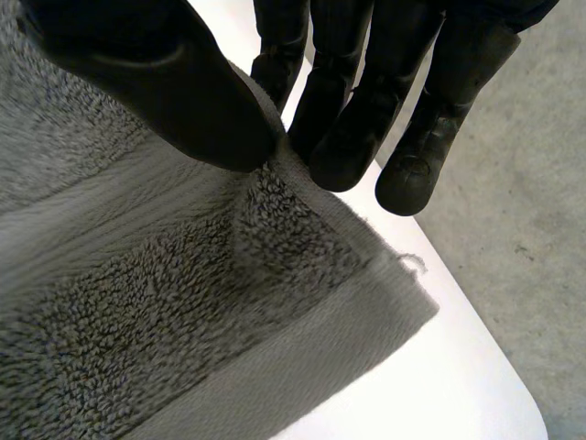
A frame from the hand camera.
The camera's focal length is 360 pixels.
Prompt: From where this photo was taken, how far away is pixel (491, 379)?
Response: 19.3 inches

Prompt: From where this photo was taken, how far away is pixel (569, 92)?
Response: 18.2 inches

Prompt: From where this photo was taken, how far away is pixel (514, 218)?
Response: 20.5 inches

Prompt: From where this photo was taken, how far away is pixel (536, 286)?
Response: 20.4 inches

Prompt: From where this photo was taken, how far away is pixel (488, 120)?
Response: 20.4 inches

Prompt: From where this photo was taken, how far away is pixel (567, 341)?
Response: 20.0 inches

